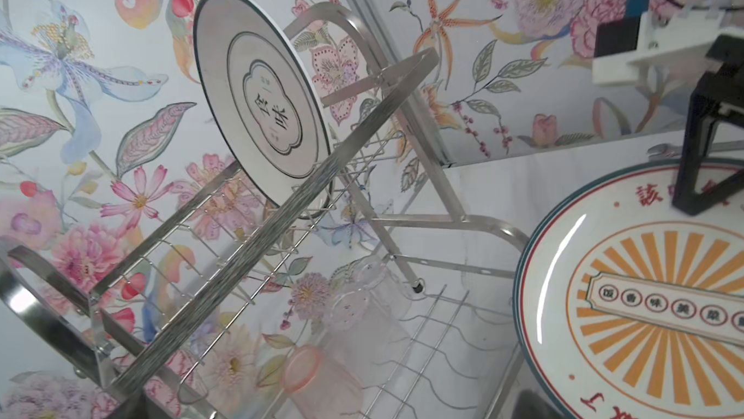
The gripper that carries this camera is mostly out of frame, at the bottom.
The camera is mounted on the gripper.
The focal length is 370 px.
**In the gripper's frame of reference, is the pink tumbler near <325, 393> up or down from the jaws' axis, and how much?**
Down 10 in

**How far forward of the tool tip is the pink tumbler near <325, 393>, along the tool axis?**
Around 8 in

